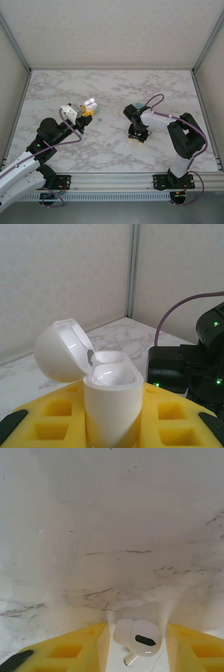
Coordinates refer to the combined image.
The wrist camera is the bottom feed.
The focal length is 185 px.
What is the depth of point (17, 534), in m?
0.067
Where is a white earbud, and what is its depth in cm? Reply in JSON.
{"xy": [138, 637], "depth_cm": 8.4}
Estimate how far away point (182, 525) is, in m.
0.067
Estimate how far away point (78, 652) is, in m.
0.071
